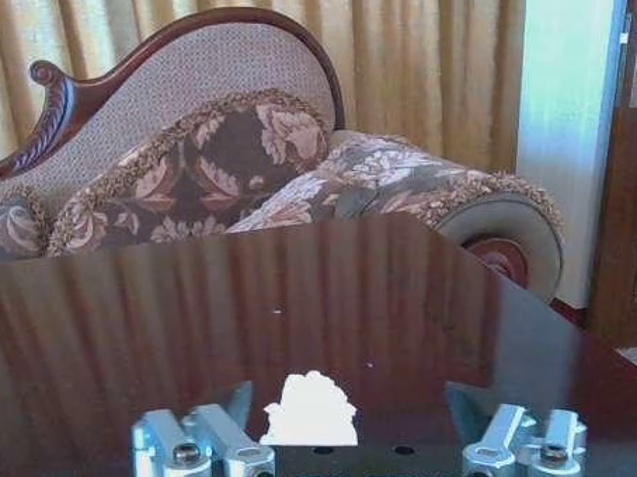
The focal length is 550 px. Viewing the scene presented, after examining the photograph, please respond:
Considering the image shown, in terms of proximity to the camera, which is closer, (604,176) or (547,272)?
(547,272)

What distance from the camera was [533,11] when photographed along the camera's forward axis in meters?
1.87

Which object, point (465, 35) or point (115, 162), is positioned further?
point (465, 35)

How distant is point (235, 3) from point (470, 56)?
100.2 centimetres

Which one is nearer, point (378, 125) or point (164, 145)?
point (164, 145)

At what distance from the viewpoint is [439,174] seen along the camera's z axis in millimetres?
1036

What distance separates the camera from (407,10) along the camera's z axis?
2.25 m

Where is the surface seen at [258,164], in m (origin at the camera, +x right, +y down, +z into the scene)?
(-0.147, -0.181, 1.378)

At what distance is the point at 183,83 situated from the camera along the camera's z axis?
4.973 feet

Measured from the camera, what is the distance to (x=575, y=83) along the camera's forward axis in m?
1.70

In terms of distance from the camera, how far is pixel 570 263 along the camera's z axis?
5.916 ft

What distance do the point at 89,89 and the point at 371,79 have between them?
113.8cm

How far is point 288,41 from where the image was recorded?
62.66 inches

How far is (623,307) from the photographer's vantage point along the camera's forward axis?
1713mm

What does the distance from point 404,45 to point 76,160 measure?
1398 mm

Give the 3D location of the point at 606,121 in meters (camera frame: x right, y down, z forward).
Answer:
(0.829, -0.336, 1.584)

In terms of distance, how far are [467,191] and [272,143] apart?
0.61 m

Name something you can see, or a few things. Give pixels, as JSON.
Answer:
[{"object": "white scrap", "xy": [309, 408]}]
